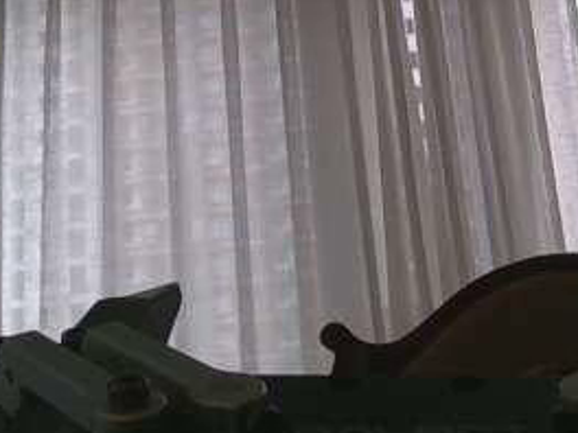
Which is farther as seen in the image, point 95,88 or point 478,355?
point 95,88

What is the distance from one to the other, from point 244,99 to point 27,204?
0.75 meters

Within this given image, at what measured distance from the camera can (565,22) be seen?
2584 mm

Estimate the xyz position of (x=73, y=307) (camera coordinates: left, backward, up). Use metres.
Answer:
(0.631, -2.626, -0.260)

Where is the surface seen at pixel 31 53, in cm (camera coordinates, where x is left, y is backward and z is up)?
(83.7, -280.5, 53.6)

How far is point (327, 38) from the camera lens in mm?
2668

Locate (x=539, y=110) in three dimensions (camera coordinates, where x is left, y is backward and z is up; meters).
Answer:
(-0.767, -2.562, 0.324)

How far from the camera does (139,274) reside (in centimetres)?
263.5

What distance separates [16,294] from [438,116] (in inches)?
54.94

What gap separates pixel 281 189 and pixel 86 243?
62.0 centimetres

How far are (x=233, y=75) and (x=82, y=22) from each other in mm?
545

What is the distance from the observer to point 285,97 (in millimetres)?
2658

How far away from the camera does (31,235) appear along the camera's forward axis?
8.932 ft

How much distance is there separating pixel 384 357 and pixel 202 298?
827 millimetres

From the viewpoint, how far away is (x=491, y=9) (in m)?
2.63

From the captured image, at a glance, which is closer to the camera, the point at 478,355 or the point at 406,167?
the point at 478,355

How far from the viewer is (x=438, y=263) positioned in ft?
8.32

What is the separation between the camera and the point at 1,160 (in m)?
2.77

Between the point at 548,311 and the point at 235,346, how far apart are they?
104.4cm

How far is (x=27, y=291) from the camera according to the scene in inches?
106.38
